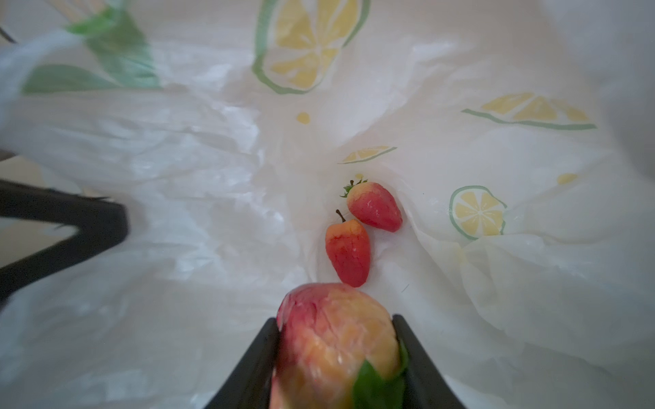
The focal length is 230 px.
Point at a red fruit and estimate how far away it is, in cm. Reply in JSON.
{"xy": [346, 236], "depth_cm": 26.9}
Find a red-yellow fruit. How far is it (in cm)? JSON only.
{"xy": [335, 326], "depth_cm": 7.5}
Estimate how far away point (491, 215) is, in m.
0.26
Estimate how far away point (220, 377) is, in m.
0.26
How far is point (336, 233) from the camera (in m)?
0.28
